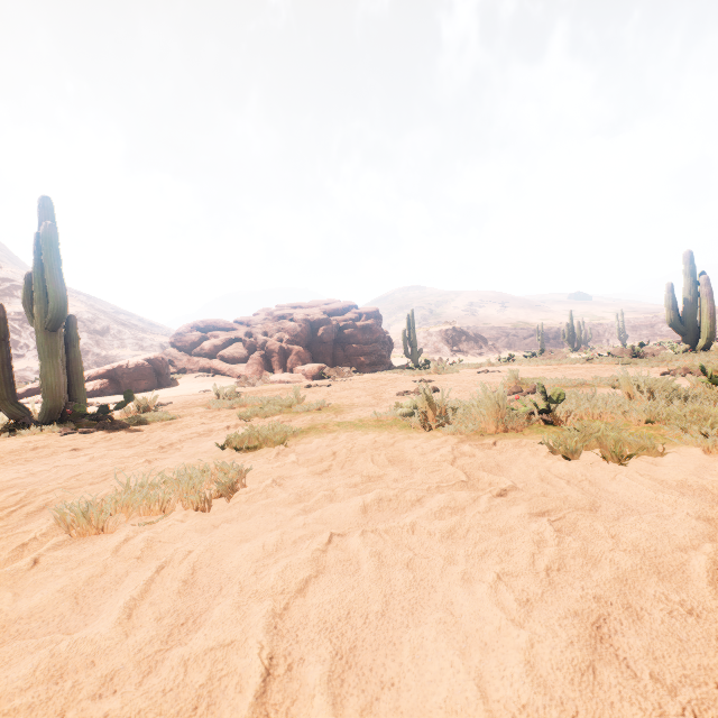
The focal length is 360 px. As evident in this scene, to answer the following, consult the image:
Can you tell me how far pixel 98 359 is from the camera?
128 feet

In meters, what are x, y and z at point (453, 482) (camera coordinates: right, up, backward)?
(0.48, -0.62, -1.81)

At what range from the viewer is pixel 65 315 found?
5461mm

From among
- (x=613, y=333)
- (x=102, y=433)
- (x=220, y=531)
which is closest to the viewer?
(x=220, y=531)

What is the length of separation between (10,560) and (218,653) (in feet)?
3.82

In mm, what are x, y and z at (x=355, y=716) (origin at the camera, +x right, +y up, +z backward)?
(-7, -663, -666)

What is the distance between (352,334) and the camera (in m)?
18.3

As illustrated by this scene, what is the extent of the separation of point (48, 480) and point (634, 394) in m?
4.79

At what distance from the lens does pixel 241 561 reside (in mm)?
1230

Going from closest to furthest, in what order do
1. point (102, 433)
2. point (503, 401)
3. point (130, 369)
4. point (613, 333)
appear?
1. point (503, 401)
2. point (102, 433)
3. point (130, 369)
4. point (613, 333)

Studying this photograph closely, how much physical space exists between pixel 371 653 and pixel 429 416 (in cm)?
257

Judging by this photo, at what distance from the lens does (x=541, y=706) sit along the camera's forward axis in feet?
2.08

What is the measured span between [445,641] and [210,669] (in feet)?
1.73

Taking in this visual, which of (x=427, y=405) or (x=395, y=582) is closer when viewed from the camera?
(x=395, y=582)

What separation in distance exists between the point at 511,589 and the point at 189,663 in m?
0.82

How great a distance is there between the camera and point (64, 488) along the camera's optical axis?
2.27 metres

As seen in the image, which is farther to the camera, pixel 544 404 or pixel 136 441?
pixel 136 441

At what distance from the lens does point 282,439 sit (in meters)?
3.04

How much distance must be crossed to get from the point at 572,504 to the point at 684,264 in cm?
1241

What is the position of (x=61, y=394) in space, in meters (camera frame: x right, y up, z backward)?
(-4.61, -0.55, -5.55)

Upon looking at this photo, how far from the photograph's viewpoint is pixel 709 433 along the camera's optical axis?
2.06 m

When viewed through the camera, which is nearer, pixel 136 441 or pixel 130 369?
pixel 136 441

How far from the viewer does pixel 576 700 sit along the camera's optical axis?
0.66 metres
